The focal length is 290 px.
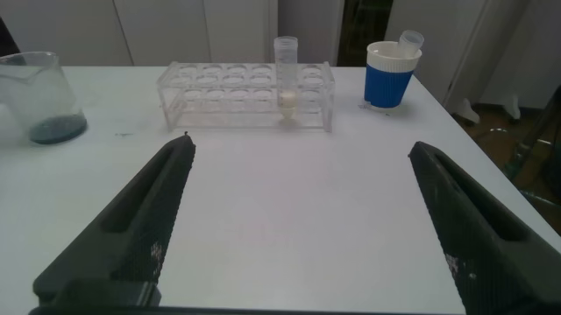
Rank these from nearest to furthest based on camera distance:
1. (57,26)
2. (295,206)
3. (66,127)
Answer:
(295,206) → (66,127) → (57,26)

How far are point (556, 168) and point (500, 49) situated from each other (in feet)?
2.417

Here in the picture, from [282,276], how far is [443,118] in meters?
0.361

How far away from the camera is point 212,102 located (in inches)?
16.58

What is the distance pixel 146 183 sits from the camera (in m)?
0.092

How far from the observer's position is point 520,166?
3.317 ft

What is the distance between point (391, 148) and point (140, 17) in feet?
4.359

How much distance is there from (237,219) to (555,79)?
217.1cm

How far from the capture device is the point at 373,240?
272 mm

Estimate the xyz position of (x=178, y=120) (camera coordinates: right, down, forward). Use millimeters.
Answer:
(-151, -61, 430)

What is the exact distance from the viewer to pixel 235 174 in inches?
13.51

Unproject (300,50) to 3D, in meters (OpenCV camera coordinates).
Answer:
(0.096, -0.486, 1.246)

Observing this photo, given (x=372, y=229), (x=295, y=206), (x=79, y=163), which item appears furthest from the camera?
(x=79, y=163)

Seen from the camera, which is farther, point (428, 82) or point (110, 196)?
point (428, 82)

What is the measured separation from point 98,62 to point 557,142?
6.837 feet

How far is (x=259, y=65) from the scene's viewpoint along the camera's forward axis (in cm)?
42.9

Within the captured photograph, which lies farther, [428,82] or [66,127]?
[428,82]

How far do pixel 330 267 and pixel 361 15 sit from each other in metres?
2.792

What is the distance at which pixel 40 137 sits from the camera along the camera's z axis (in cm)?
38.2

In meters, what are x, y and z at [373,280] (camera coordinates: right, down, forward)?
(0.082, 0.102, 0.242)

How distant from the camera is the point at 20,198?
1.032 ft

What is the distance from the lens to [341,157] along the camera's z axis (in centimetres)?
36.9

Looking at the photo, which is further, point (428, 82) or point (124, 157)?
point (428, 82)
